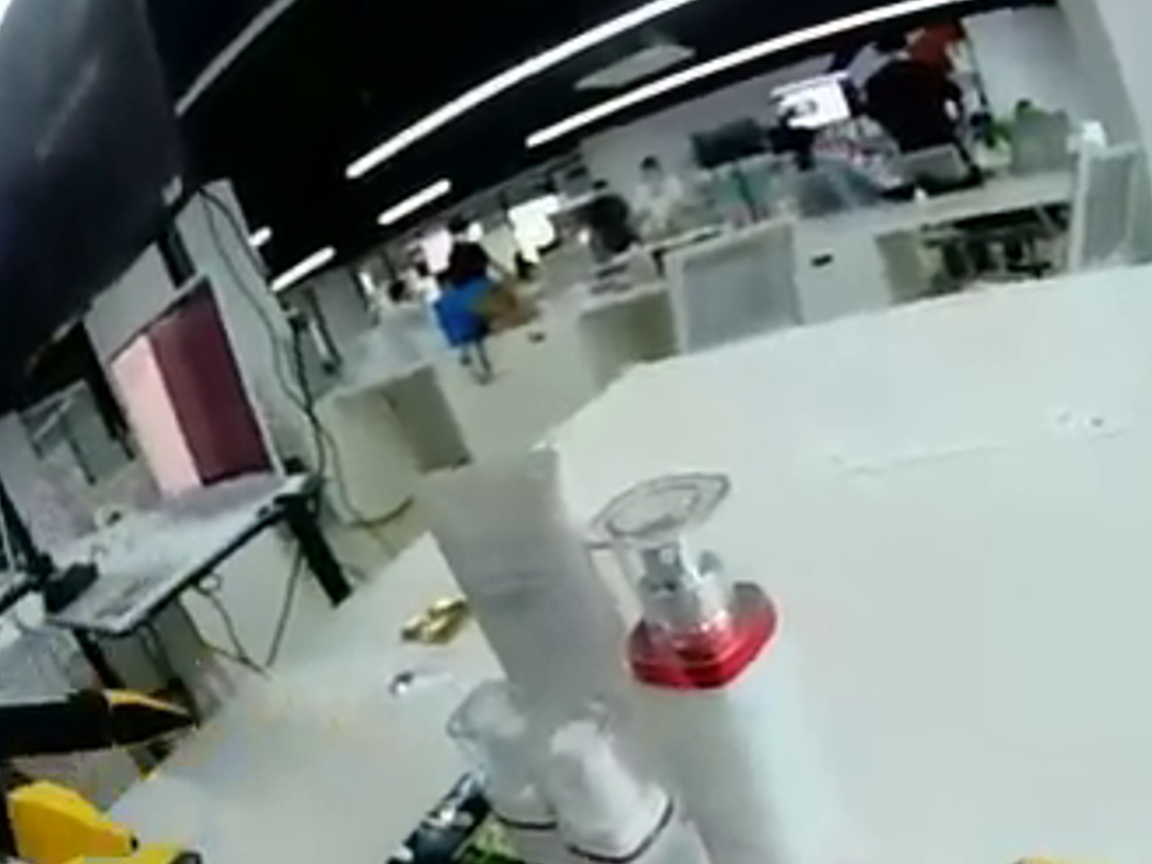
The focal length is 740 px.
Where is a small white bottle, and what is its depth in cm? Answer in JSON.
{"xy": [639, 851], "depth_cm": 20.2}
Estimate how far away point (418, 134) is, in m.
4.738
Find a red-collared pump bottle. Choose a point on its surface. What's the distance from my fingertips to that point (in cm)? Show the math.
Where the fingertips would meet: pixel (639, 823), depth ≈ 12.8 cm
Red-collared pump bottle: pixel (723, 704), depth ≈ 19.7 cm
Forward = object depth − fingertip depth = 19.7 − 12.8 = 6.9 cm
Right of the fingertips ≈ 2.9 cm
Down from the fingertips ≈ -0.5 cm
Straight-line distance = √(forward² + right² + down²) = √(6.9² + 2.9² + (-0.5)²) = 7.5 cm
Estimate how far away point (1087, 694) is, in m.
0.268
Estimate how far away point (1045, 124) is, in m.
2.678
